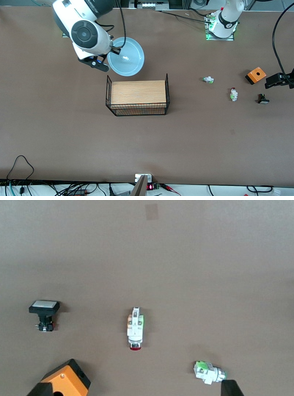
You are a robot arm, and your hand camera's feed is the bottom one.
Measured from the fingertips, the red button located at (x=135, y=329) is 386 millimetres away.
